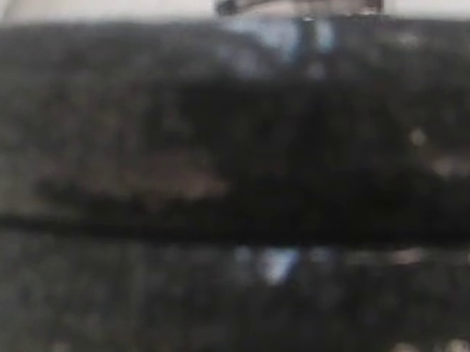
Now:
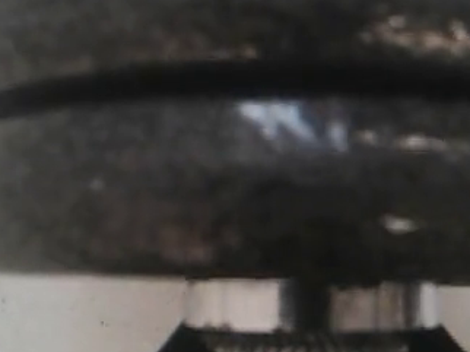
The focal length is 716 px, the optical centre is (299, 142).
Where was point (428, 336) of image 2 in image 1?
on the gripper
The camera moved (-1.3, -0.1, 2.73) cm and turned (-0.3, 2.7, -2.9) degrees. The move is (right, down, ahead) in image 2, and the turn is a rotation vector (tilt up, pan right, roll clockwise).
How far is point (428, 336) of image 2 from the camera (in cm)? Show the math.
In image 1: it moves with the camera, so can't triangulate
Depth by eye ≈ 9.6 cm
